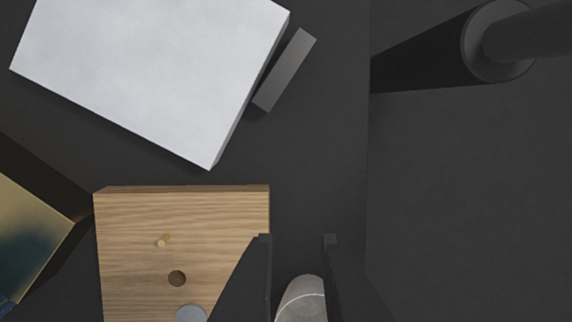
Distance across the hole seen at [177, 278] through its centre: 0.8 inches
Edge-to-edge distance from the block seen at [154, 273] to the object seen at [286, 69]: 3.3 inches
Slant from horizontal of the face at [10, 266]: 0 deg
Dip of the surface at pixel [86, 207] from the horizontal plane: 90 deg
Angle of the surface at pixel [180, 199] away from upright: 90 deg
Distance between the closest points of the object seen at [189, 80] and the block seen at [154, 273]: 1.1 inches
